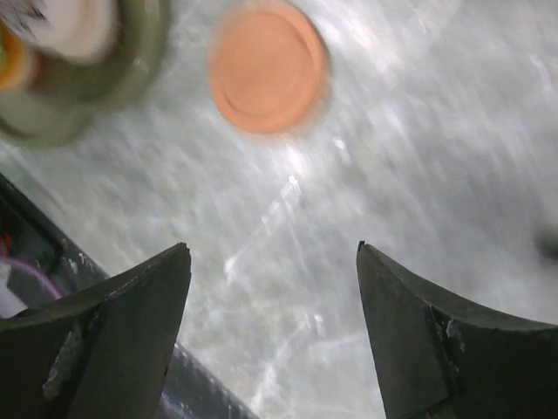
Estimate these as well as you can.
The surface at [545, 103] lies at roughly 19.5 centimeters from the camera.
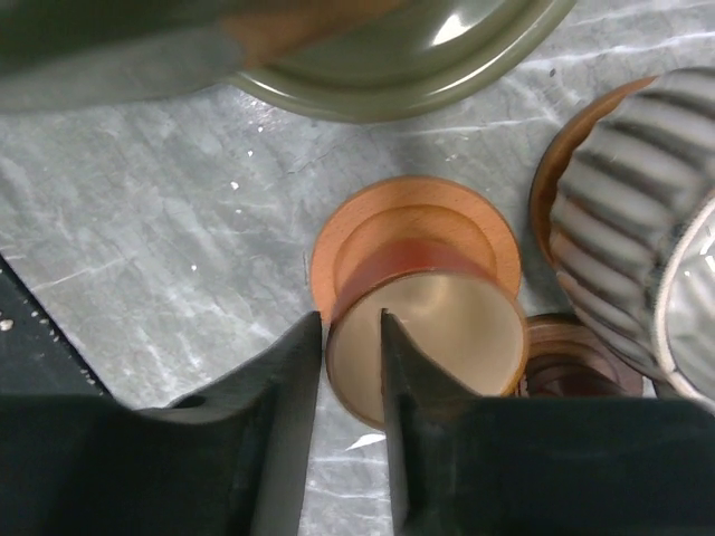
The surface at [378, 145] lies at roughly 17.4 centimeters from the camera.
